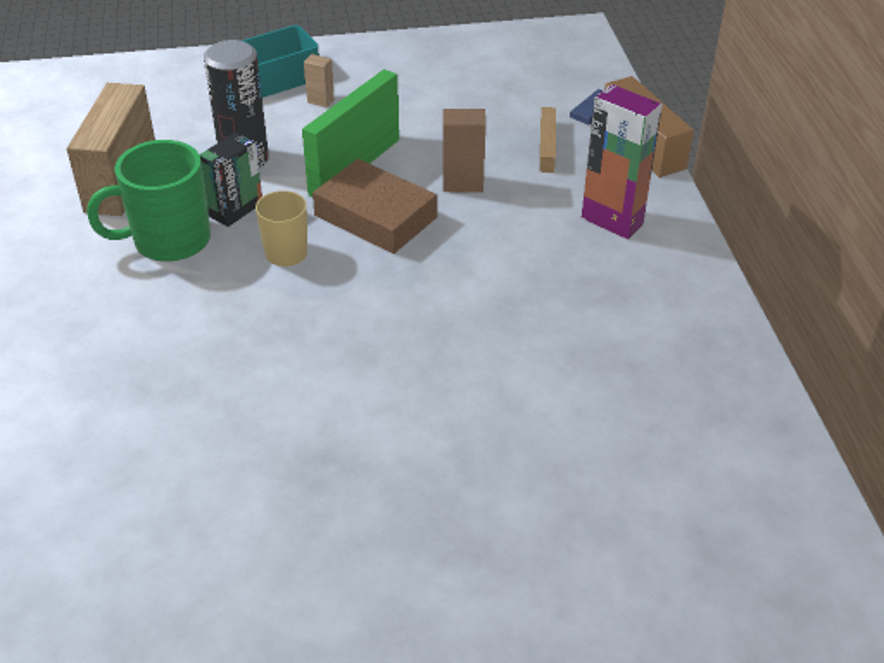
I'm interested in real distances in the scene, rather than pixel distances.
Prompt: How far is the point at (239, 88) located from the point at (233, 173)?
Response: 9 centimetres

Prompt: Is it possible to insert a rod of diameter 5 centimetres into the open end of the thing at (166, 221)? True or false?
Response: True

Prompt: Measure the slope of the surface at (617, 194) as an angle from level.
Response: 90°

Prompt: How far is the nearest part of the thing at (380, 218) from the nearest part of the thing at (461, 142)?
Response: 4 centimetres

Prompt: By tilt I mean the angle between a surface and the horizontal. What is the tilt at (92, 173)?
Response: 90°

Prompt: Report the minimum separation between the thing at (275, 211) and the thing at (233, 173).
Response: 5 centimetres

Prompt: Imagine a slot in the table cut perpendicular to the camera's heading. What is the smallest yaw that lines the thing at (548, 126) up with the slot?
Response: 86°

